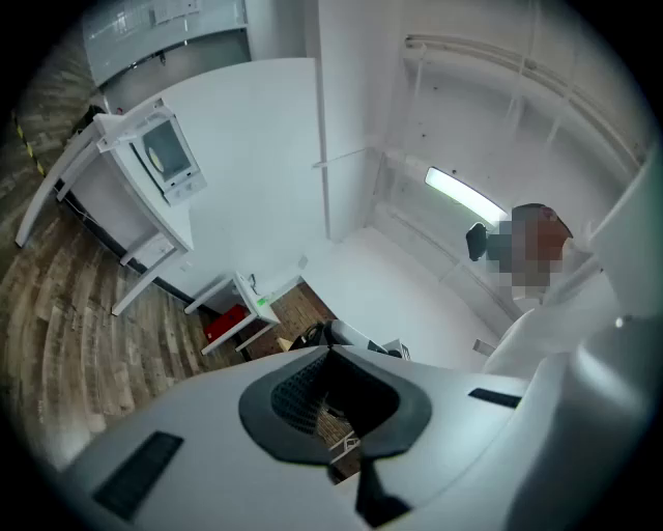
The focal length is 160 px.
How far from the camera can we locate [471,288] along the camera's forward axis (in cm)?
200.9

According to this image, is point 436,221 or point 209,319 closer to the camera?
point 209,319

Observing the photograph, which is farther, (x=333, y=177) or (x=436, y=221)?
(x=436, y=221)

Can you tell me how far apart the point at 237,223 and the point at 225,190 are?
0.353 meters

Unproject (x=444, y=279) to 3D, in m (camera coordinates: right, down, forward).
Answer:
(1.963, 0.167, 2.365)

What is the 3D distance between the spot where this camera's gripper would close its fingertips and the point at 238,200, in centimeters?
161.3

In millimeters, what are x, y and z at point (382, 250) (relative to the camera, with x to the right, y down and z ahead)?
(937, -354, 2767)

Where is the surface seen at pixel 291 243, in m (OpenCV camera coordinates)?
(-0.533, -0.357, 2.041)

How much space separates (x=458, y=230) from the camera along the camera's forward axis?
72.88 inches

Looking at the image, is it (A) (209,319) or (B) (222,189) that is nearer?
(B) (222,189)

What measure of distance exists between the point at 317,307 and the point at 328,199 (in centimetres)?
159.2

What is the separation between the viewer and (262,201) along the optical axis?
1441 millimetres

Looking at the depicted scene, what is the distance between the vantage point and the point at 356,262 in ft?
8.685

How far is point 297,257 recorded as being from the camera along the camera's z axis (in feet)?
7.523

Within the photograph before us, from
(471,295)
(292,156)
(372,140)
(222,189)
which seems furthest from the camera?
(471,295)

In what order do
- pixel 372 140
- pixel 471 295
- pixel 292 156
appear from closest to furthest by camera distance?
pixel 292 156
pixel 372 140
pixel 471 295

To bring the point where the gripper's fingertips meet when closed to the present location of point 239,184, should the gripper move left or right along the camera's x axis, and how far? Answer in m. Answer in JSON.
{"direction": "left", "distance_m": 0.830}

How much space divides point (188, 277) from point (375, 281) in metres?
2.479

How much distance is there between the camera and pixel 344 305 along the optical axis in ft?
7.427

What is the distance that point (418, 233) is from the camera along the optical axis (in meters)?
2.391

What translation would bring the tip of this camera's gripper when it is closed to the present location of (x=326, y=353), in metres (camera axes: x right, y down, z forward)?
(-0.011, 0.003, -0.012)

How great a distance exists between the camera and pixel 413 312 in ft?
6.907

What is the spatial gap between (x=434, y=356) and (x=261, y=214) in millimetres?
2787

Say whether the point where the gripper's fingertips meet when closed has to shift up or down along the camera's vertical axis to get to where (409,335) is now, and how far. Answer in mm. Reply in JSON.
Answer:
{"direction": "down", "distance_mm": 856}

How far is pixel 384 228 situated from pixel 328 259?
1.263 meters

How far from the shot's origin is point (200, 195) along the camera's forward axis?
1.009 m

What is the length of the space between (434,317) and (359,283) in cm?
125.4
